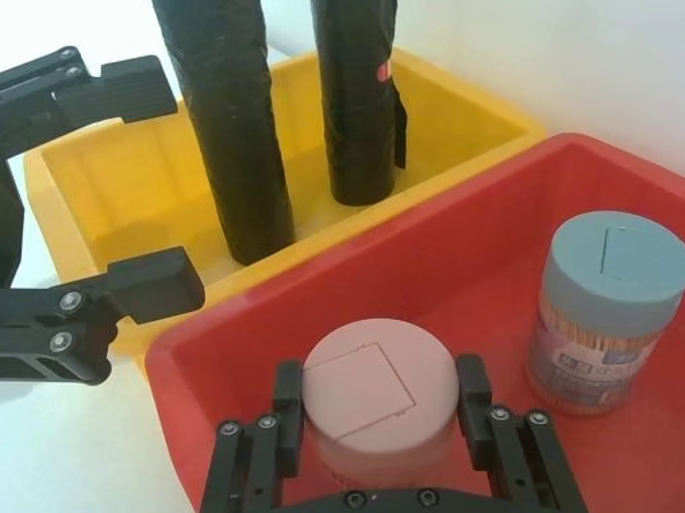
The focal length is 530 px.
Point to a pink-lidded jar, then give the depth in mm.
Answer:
[370, 409], 151 mm

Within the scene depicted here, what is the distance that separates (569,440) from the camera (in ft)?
0.74

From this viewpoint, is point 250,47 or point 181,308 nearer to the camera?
point 181,308

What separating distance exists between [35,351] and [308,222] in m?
0.24

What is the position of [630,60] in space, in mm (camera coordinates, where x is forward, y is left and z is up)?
(277, -152, 104)

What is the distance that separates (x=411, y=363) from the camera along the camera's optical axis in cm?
16.1

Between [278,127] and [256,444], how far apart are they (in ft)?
0.91

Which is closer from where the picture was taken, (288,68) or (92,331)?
(92,331)

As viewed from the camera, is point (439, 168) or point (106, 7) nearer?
point (439, 168)

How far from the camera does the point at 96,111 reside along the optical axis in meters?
0.17

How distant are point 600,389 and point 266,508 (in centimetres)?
15.2

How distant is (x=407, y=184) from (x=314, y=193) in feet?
0.21

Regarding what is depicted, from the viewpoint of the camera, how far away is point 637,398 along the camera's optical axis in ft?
0.77

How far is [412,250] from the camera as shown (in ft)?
0.80

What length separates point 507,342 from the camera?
0.27 m

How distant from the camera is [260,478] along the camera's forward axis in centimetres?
13.0

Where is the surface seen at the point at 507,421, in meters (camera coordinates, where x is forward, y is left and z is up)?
(0.143, -0.046, -0.046)

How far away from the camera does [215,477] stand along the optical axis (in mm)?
132
